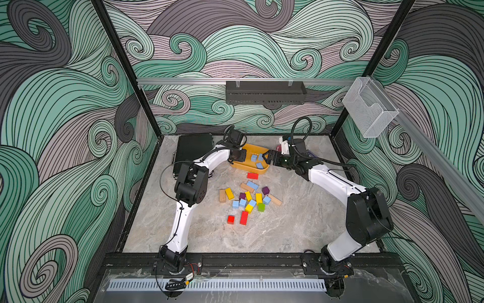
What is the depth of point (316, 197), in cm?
94.6
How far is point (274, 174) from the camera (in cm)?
104.2
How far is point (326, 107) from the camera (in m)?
1.123
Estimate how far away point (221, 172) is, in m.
1.048
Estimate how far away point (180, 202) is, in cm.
60.1
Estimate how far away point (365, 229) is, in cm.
45.0
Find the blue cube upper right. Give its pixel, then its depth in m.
(267, 200), 0.912 m
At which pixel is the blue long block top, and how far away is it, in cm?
(252, 184), 98.0 cm
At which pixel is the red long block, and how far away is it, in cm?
(243, 217), 87.6 cm
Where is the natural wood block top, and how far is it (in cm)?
(244, 185), 98.3 cm
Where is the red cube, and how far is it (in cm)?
(231, 219), 85.9 cm
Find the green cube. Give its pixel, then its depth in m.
(261, 207), 0.912 m
